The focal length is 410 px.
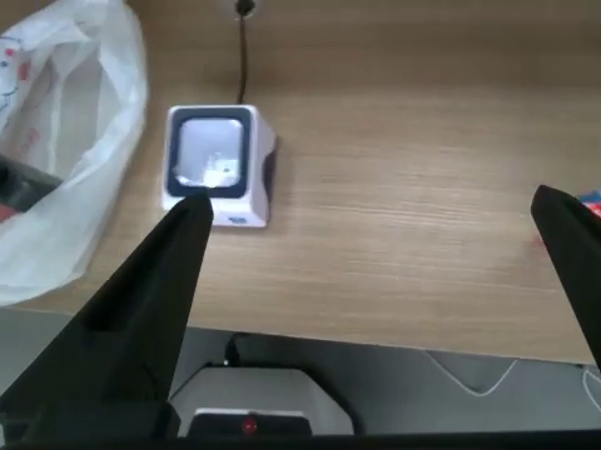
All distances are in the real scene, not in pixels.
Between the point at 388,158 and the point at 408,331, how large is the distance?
0.182 m

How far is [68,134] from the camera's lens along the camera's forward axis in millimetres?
514

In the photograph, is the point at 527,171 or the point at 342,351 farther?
the point at 342,351

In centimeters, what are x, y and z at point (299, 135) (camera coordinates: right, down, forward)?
(0.1, -10.1, 45.8)

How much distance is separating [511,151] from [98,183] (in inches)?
17.00

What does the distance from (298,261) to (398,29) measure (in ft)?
0.960

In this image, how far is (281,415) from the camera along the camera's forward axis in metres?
0.874

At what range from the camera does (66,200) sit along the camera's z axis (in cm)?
42.2

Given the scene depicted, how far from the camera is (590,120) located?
1.298ft

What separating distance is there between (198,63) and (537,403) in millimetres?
1083

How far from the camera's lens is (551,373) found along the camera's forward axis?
0.987 meters

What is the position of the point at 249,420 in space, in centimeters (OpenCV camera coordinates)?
(-10.7, 42.1, 88.8)

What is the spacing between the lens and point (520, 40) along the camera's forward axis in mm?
430

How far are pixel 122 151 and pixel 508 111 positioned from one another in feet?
1.371

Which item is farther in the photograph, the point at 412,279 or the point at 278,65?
the point at 278,65

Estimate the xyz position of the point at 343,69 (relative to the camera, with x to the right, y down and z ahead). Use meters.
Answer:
(0.051, -0.180, 0.465)

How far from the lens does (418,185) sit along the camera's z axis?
41.8 cm

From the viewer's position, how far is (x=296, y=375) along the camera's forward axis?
95.6 cm

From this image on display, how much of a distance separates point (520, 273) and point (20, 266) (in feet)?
1.576

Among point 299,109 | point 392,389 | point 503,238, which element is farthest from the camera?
point 392,389

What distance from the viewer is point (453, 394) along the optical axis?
40.33 inches

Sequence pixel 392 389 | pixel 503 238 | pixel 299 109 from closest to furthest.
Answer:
pixel 503 238, pixel 299 109, pixel 392 389
